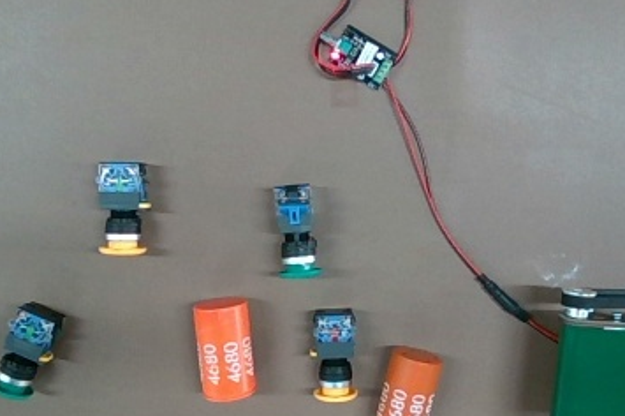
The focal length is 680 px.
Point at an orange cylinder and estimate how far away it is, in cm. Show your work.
Pixel: (412, 367)
Endpoints: (383, 391), (433, 404)
Size in the image = √((433 - 383)² + (404 - 391)²) = 52 px
Actual size ≈ 4.4 cm
Distance from the camera = focal length × actual size / size in the image = 680 × 4.4 / 52 = 57.5 cm
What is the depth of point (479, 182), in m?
0.600
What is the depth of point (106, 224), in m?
0.570
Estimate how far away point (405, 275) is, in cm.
61.1
